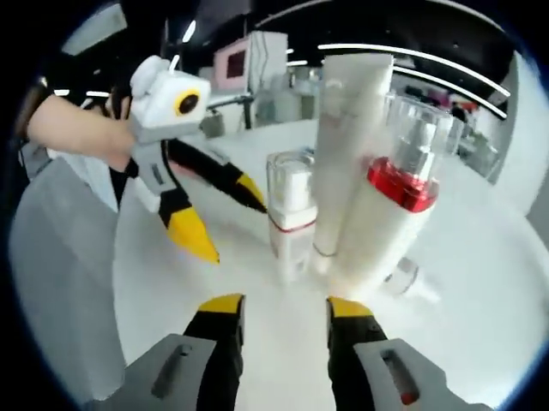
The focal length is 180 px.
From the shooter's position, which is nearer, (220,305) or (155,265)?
(220,305)

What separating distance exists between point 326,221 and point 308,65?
5085 millimetres

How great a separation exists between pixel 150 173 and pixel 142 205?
0.22 metres

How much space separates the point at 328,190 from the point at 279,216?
3.9 cm

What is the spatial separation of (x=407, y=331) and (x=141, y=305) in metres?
0.28

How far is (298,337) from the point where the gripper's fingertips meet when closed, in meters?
0.05

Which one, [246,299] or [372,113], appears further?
[246,299]

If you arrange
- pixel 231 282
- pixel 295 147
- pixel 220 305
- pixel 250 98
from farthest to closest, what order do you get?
pixel 250 98, pixel 295 147, pixel 231 282, pixel 220 305

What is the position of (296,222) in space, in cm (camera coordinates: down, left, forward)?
(0.5, -0.6, 11.1)

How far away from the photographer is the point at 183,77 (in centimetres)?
10.7

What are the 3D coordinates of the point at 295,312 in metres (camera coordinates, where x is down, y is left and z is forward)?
(0.088, -0.008, 0.147)

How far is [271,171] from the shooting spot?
105 mm

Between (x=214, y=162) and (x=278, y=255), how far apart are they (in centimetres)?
11.8

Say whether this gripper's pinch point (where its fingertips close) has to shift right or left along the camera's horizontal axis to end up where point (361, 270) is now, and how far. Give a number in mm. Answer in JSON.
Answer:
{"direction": "right", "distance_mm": 40}

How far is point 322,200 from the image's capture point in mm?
130

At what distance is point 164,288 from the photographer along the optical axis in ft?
0.51

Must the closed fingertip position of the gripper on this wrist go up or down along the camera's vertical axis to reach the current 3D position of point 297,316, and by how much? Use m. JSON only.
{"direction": "down", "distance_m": 0.035}

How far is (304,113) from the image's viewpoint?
3062 mm

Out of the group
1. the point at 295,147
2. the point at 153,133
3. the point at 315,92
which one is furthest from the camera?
the point at 315,92

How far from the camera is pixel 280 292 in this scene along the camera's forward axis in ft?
0.53

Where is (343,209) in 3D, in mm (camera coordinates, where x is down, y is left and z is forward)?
(-4, -39, 120)

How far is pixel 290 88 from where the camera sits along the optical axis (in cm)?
306.5

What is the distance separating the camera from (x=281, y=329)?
13.4 centimetres

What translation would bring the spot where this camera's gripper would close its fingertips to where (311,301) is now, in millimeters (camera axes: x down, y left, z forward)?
(26, -13, 27)

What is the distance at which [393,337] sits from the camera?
0.12 metres

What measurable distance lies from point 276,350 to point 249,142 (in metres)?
0.50

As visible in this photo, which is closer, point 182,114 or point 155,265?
point 182,114
